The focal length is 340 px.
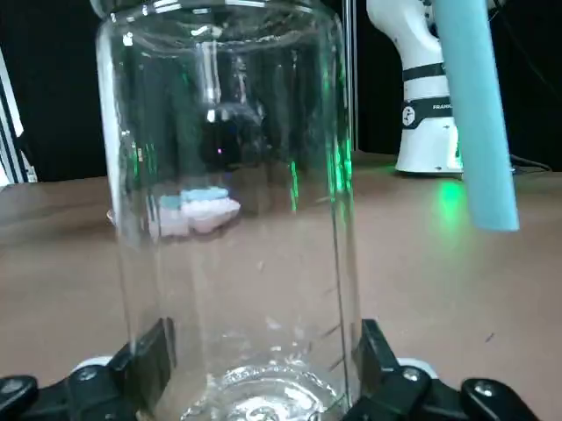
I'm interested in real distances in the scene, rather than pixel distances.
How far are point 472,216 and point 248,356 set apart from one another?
92 mm

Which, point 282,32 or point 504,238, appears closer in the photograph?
point 282,32

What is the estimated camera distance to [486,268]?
0.884 ft

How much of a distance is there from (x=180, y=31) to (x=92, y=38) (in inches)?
46.93

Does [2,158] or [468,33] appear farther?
[2,158]

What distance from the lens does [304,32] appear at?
10.2cm

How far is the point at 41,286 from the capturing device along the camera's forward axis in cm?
29.9

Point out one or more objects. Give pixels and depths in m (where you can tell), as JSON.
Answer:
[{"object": "clear glass jar", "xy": [233, 203]}, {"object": "light-blue round lid", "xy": [471, 115], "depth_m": 0.111}]

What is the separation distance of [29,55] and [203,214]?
125.6 centimetres

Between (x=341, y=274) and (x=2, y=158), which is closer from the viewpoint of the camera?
(x=341, y=274)

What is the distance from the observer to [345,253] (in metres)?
0.12

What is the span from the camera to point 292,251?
11.1 centimetres

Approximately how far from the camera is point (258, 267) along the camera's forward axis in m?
0.11

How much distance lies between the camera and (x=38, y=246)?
414 millimetres

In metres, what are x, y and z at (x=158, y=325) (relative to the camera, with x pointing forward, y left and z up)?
(0.107, 0.039, -0.035)

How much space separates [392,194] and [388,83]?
70.2cm

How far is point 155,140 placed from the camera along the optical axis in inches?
3.91

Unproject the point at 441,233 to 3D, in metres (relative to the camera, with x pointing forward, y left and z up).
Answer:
(0.358, -0.167, -0.019)
